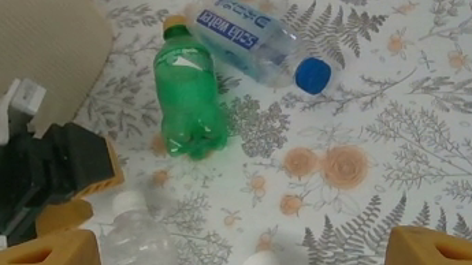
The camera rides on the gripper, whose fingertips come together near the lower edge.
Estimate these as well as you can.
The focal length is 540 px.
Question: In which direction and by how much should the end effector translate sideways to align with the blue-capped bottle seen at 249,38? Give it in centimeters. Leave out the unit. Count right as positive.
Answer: 0.9

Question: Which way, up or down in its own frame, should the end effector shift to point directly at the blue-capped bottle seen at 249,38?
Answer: down

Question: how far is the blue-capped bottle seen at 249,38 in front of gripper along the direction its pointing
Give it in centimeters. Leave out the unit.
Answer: 39.8

